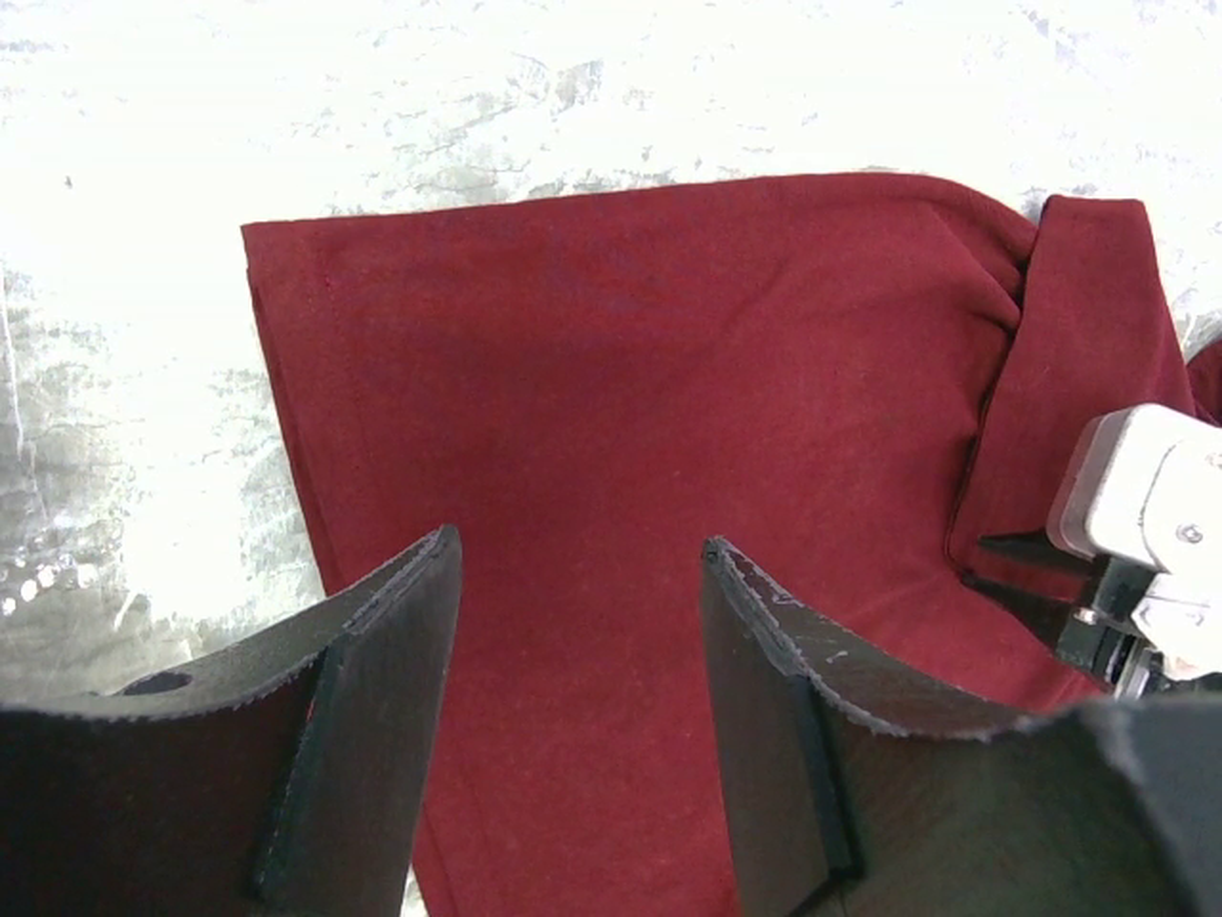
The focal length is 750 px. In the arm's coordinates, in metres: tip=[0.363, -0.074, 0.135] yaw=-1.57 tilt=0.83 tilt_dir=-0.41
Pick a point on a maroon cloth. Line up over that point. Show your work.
Maroon cloth: pixel (842, 373)
Going straight down, the gripper lands at: (453, 469)
Offset right in the picture ≈ 0.164 m
Offset up in the picture ≈ 0.033 m
Picture right, in the arm's axes = (cos(yaw), sin(yaw)) = (cos(-1.57), sin(-1.57)) = (0.001, -1.000)
Picture up, in the arm's axes = (-sin(yaw), cos(yaw)) = (1.000, 0.001)
Move = offset right × picture right + offset up × picture up = 0.164 × (0.001, -1.000) + 0.033 × (1.000, 0.001) = (0.033, -0.164) m
Goal = tip + move = (0.363, -0.074) + (0.033, -0.164) = (0.396, -0.238) m
Length of the move = √(0.033² + (-0.164)²) = 0.167 m
Already lined up (within 0.02 m)? 0.167 ≥ 0.02, so no
